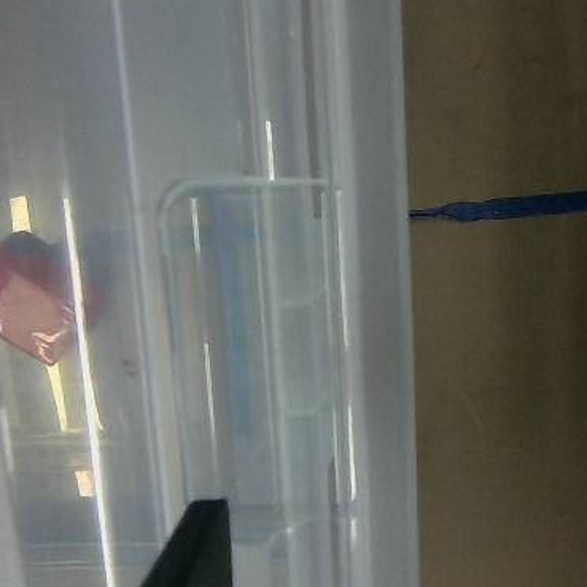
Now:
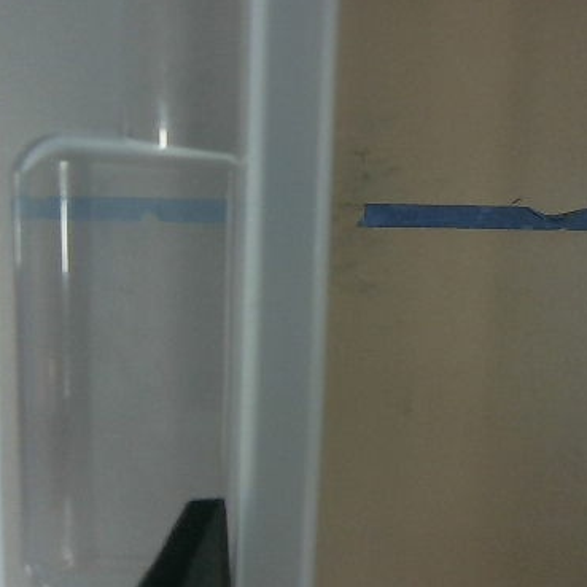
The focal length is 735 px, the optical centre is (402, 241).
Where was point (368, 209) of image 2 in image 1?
out of view
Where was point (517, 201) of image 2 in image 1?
out of view
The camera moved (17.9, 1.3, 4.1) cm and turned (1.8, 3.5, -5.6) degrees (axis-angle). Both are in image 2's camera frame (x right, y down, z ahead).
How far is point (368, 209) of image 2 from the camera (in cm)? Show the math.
Same point in image 1: out of view, so can't triangulate
Depth by eye ≈ 31.8 cm
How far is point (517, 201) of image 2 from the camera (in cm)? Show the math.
Same point in image 1: out of view, so can't triangulate
Depth by eye ≈ 32.1 cm
